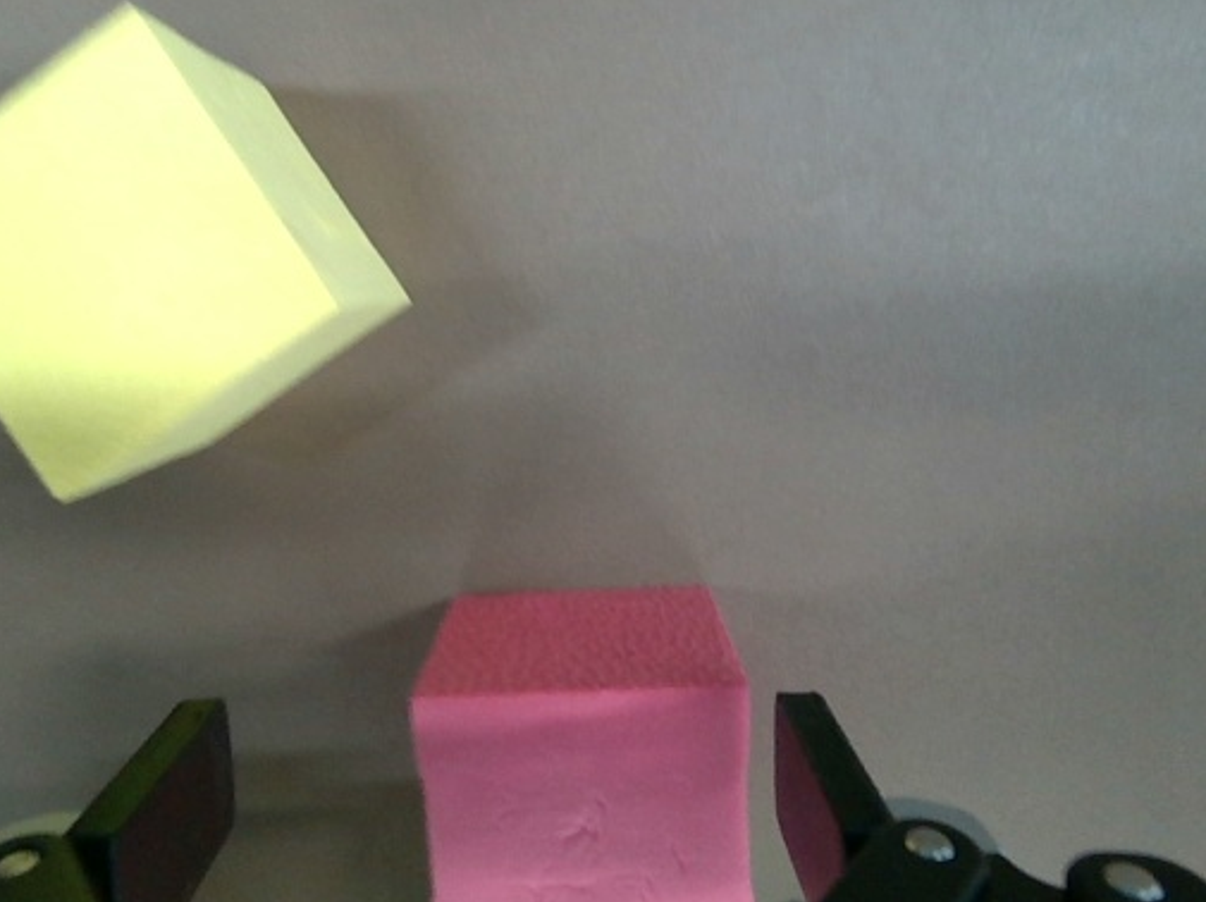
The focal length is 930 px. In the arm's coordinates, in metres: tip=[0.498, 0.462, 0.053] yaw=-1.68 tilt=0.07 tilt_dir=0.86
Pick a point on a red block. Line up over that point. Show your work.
Red block: at (576, 769)
Going straight down, the gripper lands at: (503, 712)
Error right in the picture: about 0.013 m
Error up in the picture: about -0.008 m
Picture right, in the arm's axes = (cos(yaw), sin(yaw)) = (cos(-1.68), sin(-1.68)) = (-0.109, -0.994)
Picture up, in the arm's axes = (-sin(yaw), cos(yaw)) = (0.994, -0.109)
Move = error right * picture right + error up * picture up = 0.013 * (-0.109, -0.994) + (-0.008) * (0.994, -0.109) = (-0.009, -0.012) m
Target = tip + move = (0.498, 0.462) + (-0.009, -0.012) = (0.489, 0.450) m
Distance to move = sqrt((-0.009)^2 + (-0.012)^2) = 0.015 m
Lined up already (within 0.02 m)? 0.015 < 0.02, so yes
